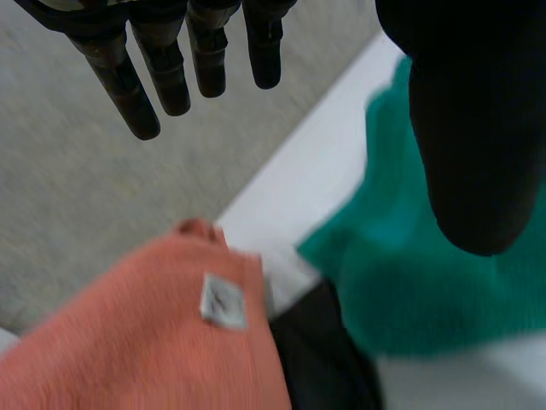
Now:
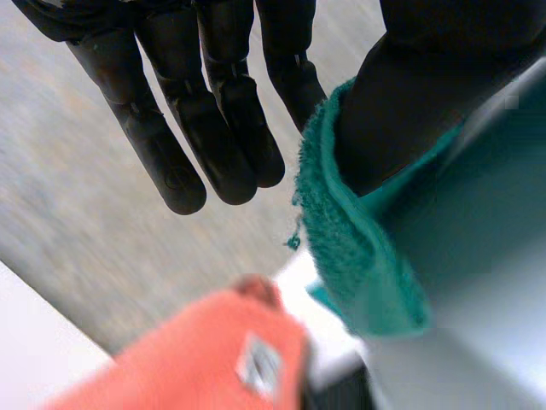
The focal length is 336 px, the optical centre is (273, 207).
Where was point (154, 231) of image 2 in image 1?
[62, 187]
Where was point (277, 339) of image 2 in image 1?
[235, 273]
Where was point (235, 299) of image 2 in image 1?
[182, 241]
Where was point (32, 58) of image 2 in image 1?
out of view
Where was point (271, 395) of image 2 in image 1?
[241, 325]
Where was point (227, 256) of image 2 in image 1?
[155, 210]
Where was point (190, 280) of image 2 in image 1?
[115, 241]
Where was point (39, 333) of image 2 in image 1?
out of view
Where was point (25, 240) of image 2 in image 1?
out of view
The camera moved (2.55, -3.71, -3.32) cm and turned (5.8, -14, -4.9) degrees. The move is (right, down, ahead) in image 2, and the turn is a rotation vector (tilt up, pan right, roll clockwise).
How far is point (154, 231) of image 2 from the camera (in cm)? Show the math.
Same point in image 1: (62, 187)
Lens distortion: small
With the camera's turn undone = (62, 187) rotated by (-5.8, 14, 4.9) degrees = (164, 209)
Disparity in y = 209 - 231 = -22 px
Pixels from centre = 209 - 207 = 2 px
Depth = (focal length × move down - pixels from centre × move ahead) / disparity = (336 × (-3.71) - 2 × (-3.32)) / (-22) = (-1246.56 - (-6.64)) / (-22) = -1239.92 / (-22) = 56.4 cm
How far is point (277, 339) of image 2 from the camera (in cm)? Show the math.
Same point in image 1: (235, 273)
Lens distortion: small
With the camera's turn undone = (235, 273) rotated by (-5.8, 14, 4.9) degrees = (310, 309)
Disparity in x = 310 - 277 = 33 px
Pixels from centre = 310 - 273 = 37 px
Depth = (focal length × move right - pixels from centre × move ahead) / disparity = (336 × 2.55 - 37 × (-3.32)) / 33 = (856.8 - (-122.84)) / 33 = 979.64 / 33 = 29.7 cm
